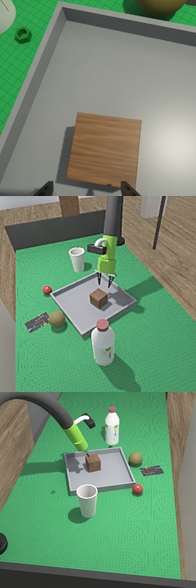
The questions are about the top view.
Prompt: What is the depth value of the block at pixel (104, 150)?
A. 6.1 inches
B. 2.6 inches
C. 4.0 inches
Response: A.

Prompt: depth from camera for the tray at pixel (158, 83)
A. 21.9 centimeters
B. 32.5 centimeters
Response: A.

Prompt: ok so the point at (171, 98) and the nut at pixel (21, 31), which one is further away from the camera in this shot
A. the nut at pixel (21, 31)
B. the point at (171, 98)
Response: A.

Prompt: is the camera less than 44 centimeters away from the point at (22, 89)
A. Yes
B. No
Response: A.

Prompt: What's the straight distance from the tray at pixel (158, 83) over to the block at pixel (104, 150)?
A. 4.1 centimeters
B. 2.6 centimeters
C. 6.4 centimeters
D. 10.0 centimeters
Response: D.

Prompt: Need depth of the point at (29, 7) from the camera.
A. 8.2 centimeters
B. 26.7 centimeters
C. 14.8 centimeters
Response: B.

